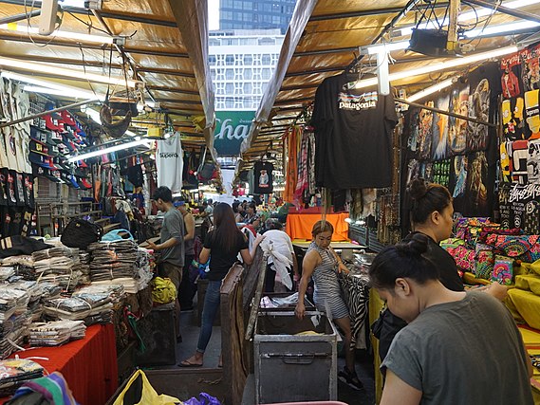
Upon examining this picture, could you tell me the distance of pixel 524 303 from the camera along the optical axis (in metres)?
3.58

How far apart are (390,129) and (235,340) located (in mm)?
2697

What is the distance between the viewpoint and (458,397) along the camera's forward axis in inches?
65.0

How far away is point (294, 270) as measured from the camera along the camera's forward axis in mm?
7861

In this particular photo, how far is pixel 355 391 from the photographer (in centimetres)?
500

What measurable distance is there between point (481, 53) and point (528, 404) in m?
3.17

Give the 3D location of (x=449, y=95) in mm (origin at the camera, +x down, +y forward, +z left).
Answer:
(-1231, 5452, -2057)

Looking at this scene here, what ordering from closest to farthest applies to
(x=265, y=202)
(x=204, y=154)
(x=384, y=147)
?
(x=384, y=147) → (x=204, y=154) → (x=265, y=202)

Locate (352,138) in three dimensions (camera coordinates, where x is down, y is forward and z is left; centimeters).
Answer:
(-67, 493, -86)

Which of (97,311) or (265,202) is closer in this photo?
(97,311)

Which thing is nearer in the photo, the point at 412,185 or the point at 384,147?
the point at 412,185

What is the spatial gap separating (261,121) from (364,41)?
2076 mm

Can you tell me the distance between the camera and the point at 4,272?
3620 mm

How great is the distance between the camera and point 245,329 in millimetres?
4905

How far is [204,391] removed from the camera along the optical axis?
12.9ft

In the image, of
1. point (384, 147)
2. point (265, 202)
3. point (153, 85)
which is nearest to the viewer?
point (384, 147)

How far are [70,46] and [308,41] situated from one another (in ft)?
7.55

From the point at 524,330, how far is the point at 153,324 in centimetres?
399

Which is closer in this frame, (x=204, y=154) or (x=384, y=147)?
(x=384, y=147)

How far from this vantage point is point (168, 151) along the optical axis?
337 inches

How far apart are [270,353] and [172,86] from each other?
3687 mm

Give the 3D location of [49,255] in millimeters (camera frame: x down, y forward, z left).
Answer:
(493, 4313, 2043)

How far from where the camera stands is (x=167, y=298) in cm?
597
